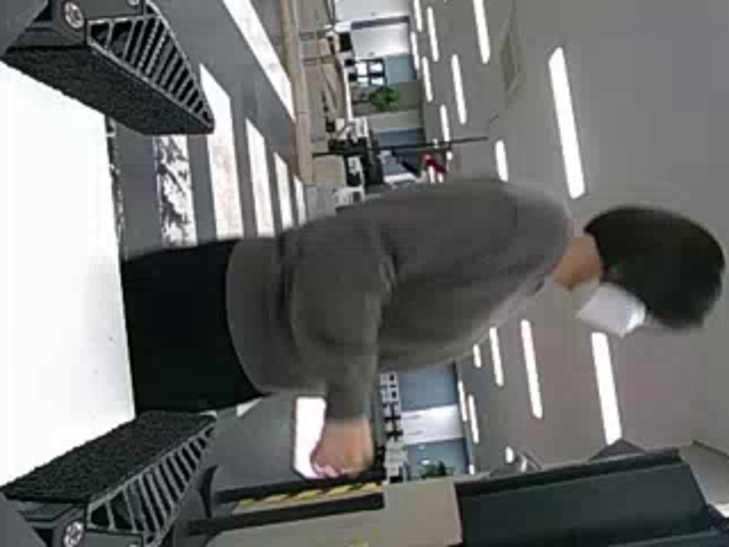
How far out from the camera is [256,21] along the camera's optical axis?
4.897 metres

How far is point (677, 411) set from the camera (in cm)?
292.0

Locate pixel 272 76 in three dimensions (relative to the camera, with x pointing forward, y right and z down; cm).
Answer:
(537.0, -98.1, -212.1)

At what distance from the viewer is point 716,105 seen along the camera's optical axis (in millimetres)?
2259

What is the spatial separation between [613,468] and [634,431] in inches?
97.74

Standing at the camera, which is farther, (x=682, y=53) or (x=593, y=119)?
(x=593, y=119)

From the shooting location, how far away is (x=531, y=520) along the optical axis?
1.423 meters

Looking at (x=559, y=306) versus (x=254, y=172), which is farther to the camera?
(x=559, y=306)

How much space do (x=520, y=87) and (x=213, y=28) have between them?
332.1 centimetres

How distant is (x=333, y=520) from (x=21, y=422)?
2.347 metres

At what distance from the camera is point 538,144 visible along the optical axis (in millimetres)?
4956

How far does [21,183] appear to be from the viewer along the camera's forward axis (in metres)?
0.467

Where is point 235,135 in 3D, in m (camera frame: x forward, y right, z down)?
(3.755, -0.952, -1.031)

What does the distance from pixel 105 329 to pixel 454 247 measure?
2.111 ft

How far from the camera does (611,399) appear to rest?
12.538ft

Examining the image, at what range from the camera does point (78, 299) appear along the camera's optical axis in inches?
20.52

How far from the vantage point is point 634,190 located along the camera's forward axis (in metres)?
3.134

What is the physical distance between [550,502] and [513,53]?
5.185 metres

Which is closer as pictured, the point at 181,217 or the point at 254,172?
the point at 181,217

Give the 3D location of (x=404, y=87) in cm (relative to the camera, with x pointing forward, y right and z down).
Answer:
(986.7, 81.5, -373.1)

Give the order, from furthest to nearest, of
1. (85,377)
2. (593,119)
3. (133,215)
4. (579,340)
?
(579,340), (593,119), (133,215), (85,377)

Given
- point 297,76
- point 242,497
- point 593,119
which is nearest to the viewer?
point 242,497

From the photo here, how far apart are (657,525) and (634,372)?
2.326 meters
